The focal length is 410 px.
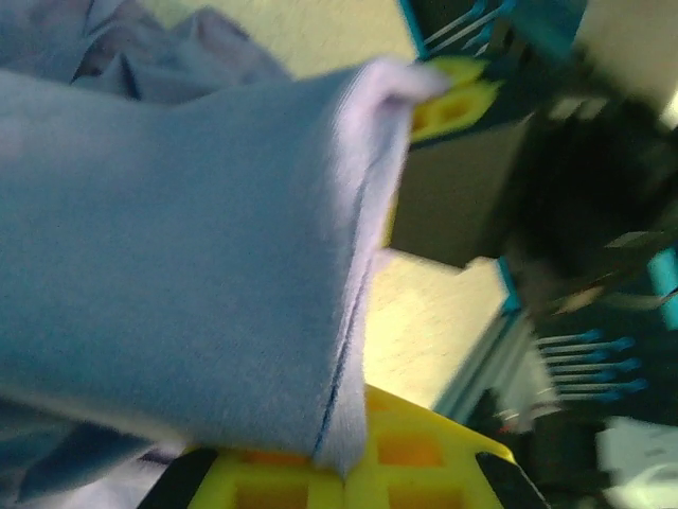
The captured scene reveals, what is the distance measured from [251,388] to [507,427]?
1.716ft

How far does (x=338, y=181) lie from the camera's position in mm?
76

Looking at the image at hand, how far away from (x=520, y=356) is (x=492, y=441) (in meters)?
0.65

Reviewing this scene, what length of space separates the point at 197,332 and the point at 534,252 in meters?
0.11

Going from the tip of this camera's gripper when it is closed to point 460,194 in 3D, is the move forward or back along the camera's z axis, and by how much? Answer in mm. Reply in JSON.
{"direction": "forward", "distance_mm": 29}

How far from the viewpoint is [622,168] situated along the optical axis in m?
0.11

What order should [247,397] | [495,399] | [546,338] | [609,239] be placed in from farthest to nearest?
[546,338], [495,399], [609,239], [247,397]

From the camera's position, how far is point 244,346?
0.07 meters

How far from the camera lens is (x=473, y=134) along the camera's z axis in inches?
4.26

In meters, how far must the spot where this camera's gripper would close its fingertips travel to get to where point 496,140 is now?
0.08

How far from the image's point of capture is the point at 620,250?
0.11 meters

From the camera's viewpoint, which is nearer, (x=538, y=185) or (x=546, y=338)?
(x=538, y=185)

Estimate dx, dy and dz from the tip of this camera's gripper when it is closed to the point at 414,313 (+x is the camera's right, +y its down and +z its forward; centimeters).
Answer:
(8.2, 3.1, 35.9)

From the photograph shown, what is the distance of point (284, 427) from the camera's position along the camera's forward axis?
0.199 ft

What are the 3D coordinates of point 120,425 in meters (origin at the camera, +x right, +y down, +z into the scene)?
(-0.037, 0.029, 0.070)

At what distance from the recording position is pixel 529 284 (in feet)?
0.45

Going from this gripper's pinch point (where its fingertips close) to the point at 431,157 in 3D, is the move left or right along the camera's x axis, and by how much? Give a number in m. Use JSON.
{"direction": "right", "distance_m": 0.024}

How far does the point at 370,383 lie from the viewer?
0.37 m

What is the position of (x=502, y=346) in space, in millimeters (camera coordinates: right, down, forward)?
(242, 137, 608)

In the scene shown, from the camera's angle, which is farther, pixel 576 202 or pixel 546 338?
pixel 546 338

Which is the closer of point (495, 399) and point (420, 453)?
point (420, 453)

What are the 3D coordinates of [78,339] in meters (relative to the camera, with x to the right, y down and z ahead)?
(-0.045, 0.015, 0.070)

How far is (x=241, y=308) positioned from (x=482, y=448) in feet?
0.15

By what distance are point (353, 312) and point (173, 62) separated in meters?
0.23

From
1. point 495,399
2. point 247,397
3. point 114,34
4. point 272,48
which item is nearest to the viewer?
point 247,397

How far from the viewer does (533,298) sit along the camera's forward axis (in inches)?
5.32

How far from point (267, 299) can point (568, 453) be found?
1.377 ft
